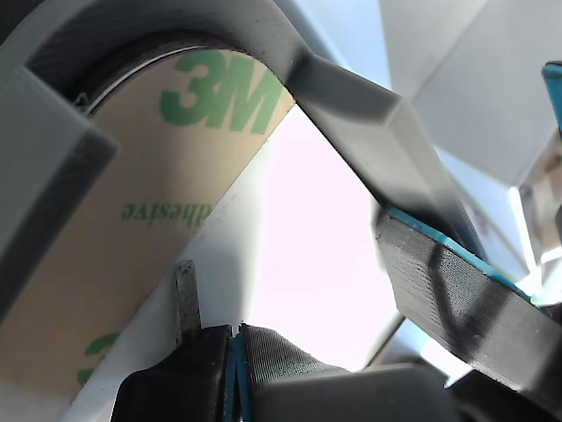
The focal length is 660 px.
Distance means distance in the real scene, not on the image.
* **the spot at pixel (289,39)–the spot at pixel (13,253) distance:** 6.5cm
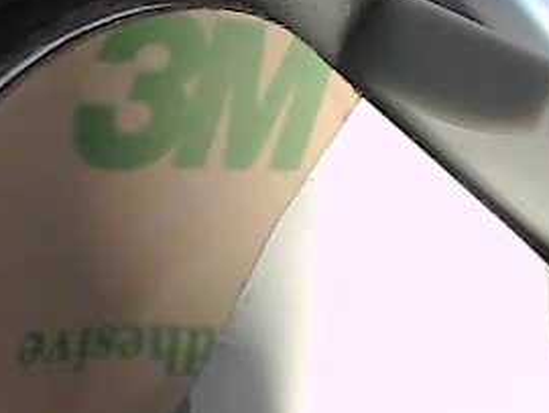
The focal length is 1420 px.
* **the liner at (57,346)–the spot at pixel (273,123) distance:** 2.5cm
